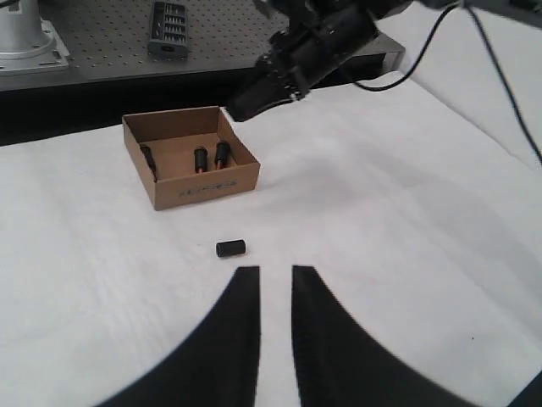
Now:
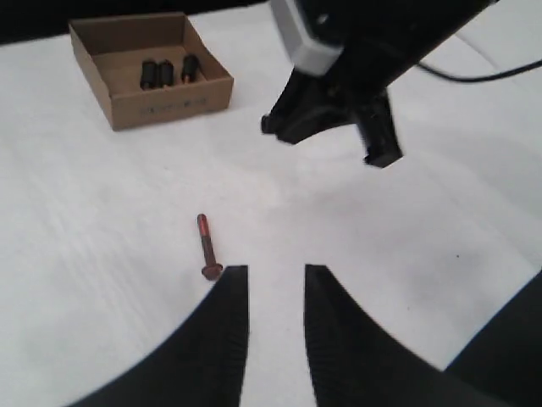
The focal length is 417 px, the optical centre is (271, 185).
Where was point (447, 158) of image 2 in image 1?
[459, 238]
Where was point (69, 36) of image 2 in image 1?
[121, 127]
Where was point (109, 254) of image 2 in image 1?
[147, 324]
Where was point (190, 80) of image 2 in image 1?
[223, 165]
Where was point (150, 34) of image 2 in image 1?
[189, 125]
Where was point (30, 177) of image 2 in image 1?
[83, 252]
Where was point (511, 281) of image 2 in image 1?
[524, 362]
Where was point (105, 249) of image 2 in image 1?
[143, 319]
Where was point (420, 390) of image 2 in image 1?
on the gripper
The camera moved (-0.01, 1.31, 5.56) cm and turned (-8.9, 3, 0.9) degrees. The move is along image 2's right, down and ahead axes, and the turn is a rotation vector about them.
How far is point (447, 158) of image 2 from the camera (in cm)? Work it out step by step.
In image 1: (459, 238)
Lens distortion: small
With the camera's turn undone = (459, 238) rotated by (8.9, -3, -0.9) degrees = (432, 170)
Disparity in x = 432 - 447 = -15 px
Pixels from centre = 432 - 271 = 161 px
Depth = (focal length · move right - pixels from centre · move ahead) / disparity = (417 · (-0.01) - 161 · 5.56) / (-15) = (-4.17 - 895.16) / (-15) = -899.33 / (-15) = 60.0 cm
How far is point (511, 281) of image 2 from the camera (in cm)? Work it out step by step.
In image 1: (524, 362)
Lens distortion: small
With the camera's turn undone = (524, 362) rotated by (8.9, -3, -0.9) degrees = (486, 282)
Disparity in x = 486 - 511 = -25 px
Pixels from centre = 486 - 271 = 215 px
Depth = (focal length · move right - pixels from centre · move ahead) / disparity = (417 · (-0.01) - 215 · 5.56) / (-25) = (-4.17 - 1195.4) / (-25) = -1199.57 / (-25) = 48.0 cm
